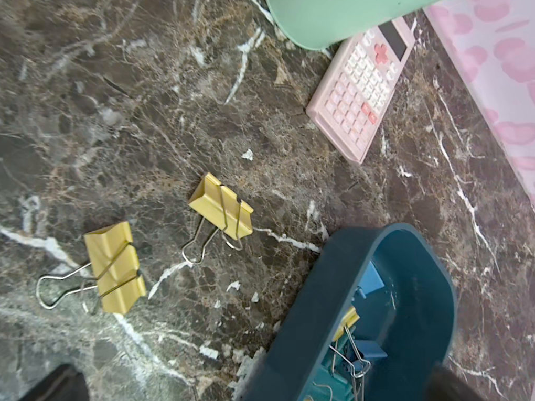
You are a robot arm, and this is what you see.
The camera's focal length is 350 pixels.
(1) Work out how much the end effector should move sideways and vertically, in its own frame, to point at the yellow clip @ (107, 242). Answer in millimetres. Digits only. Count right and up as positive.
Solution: [-87, -39]
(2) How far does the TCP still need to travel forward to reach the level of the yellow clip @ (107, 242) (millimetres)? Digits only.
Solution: 114
